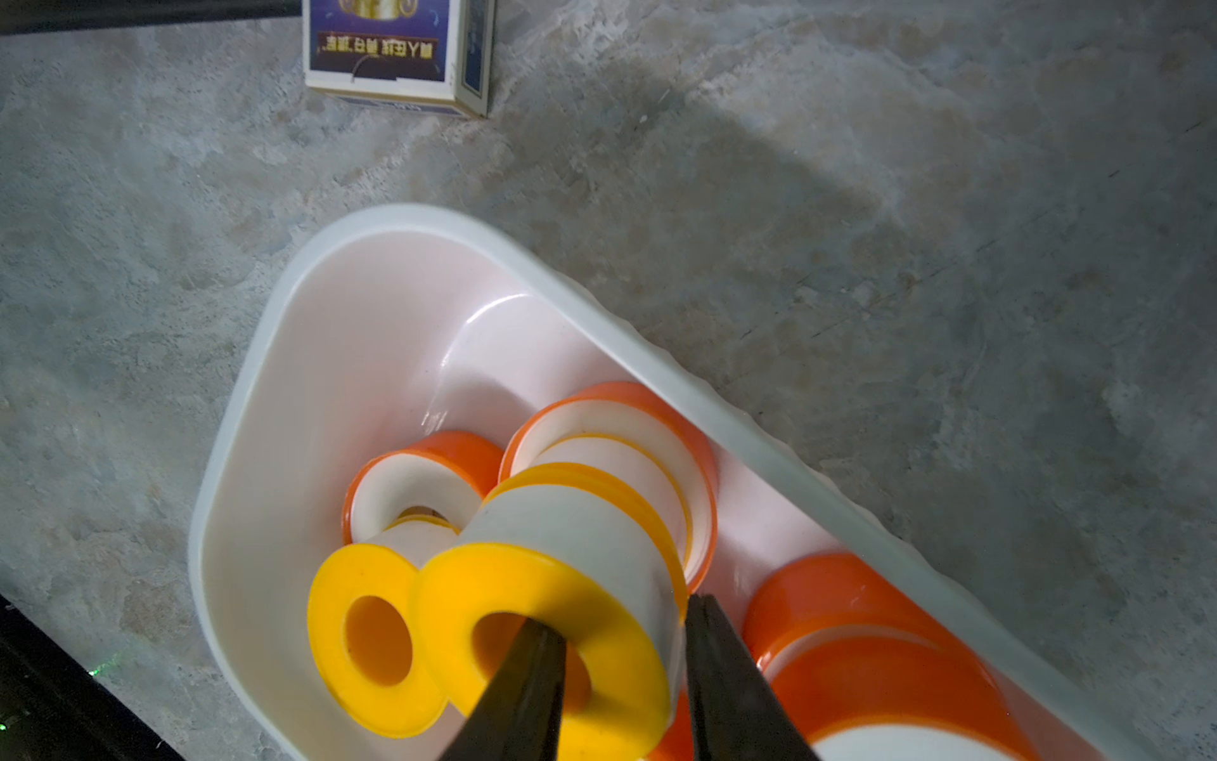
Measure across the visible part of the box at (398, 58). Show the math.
Actual size ≈ 6.3 cm
Edge pixels: (303, 58), (489, 58)
Size in pixels = 489 − 303 = 186 px
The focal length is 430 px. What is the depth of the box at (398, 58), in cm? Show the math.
Distance = focal length × actual size / size in pixels = 430 × 6.3 / 186 = 14.6 cm
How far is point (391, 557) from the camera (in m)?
0.13
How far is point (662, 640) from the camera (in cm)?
7.4
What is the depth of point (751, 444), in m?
0.08
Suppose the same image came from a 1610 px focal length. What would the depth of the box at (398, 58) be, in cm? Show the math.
Distance = focal length × actual size / size in pixels = 1610 × 6.3 / 186 = 54.5 cm
